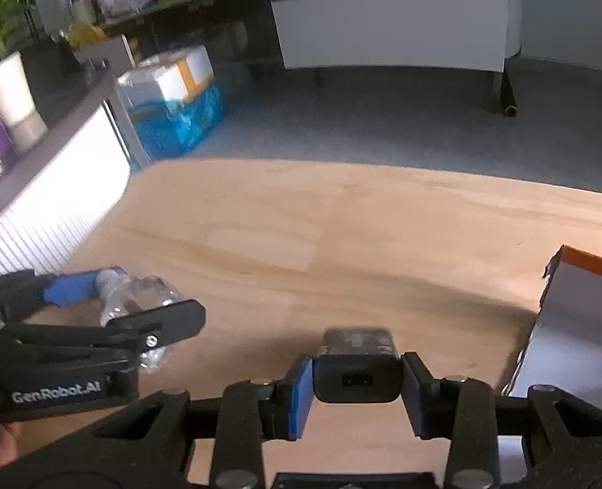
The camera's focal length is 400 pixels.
Question: Does the spot at pixel <145, 351> appear deeper in the image than the spot at pixel <380, 95>?
Answer: no

Question: Does the black charger at pixel <356, 372> appear deeper in the image than the spot at pixel <315, 409>?
Answer: no

Question: Does the spot at pixel <423, 254> appear deeper in the image than the spot at pixel <264, 133>?
Answer: no

Question: Does the spot at pixel <113, 151> appear deeper in the image than the spot at pixel <356, 181>?
Answer: yes

Question: Judging from the image, how far is the black charger at pixel <356, 372> from the spot at pixel <145, 351> (centimetres)?
Answer: 8.9 centimeters

Question: Distance between the spot at pixel <264, 133> and the spot at pixel <315, 409> please
Measure in centimetres.
Answer: 105.1 centimeters

